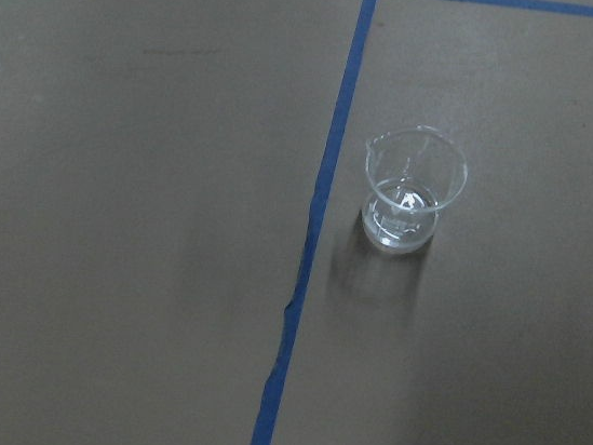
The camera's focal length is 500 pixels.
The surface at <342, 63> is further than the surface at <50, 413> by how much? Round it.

~3 in

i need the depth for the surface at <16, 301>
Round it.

~12 in

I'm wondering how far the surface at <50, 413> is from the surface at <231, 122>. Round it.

~8 in

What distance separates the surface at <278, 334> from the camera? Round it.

~11 in

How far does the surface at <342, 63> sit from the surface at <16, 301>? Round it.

~10 in

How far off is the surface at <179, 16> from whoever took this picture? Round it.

~15 in

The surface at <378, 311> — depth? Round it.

~11 in

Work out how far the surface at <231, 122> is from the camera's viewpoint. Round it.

~13 in

